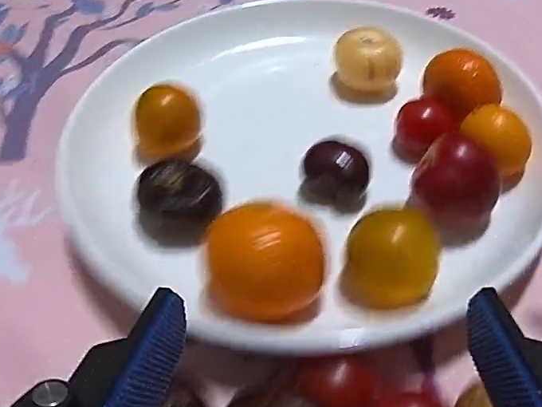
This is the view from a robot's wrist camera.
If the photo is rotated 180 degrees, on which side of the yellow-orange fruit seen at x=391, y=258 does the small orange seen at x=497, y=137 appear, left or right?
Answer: left
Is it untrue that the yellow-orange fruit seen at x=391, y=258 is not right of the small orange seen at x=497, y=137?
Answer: no
